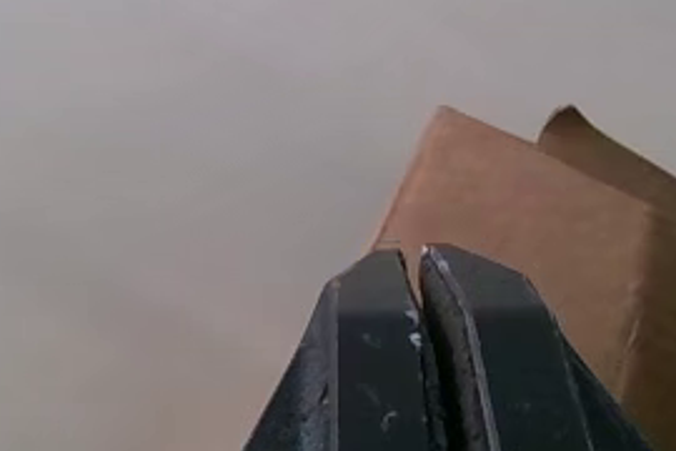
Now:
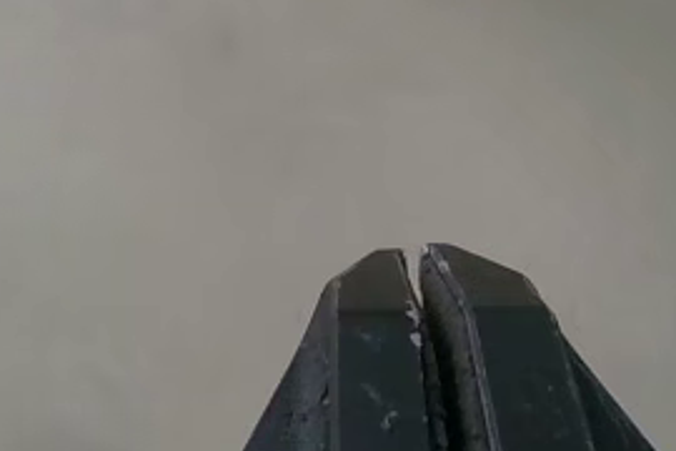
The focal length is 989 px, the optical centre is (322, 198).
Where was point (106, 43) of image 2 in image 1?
out of view
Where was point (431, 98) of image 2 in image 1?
out of view
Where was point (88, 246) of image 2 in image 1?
out of view
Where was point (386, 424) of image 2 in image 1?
on the gripper
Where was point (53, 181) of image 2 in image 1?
out of view
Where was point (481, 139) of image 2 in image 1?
out of view
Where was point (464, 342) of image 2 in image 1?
on the gripper
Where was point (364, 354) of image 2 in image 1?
on the gripper
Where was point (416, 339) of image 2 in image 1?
on the gripper
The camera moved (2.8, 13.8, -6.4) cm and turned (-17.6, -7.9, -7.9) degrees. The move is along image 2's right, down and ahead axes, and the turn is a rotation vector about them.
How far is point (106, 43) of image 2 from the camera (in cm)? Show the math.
In image 1: out of view, so can't triangulate
Depth by eye ≈ 16.4 cm
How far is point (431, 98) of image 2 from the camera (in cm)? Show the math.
In image 1: out of view, so can't triangulate
Depth by eye ≈ 17.7 cm
